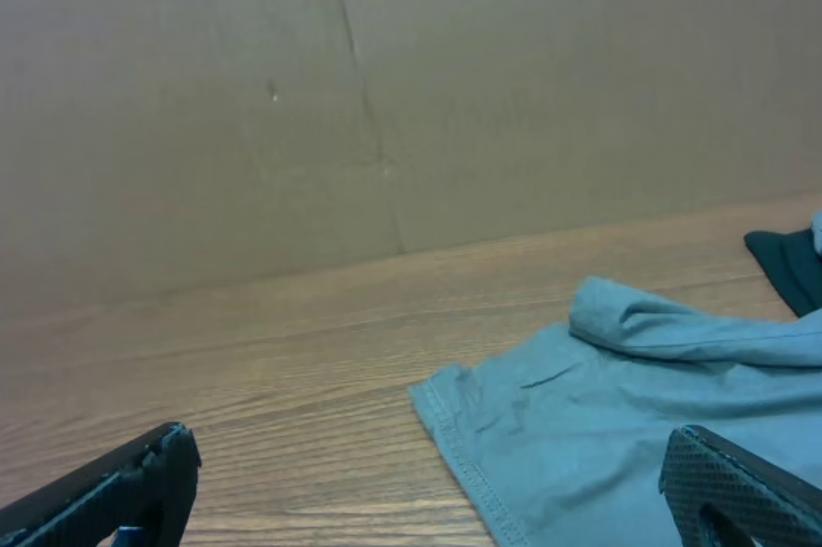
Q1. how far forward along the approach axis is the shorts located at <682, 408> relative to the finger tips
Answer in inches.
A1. 7.3 in

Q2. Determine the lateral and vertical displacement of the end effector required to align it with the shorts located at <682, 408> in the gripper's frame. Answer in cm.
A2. right: 16.3 cm and down: 14.7 cm

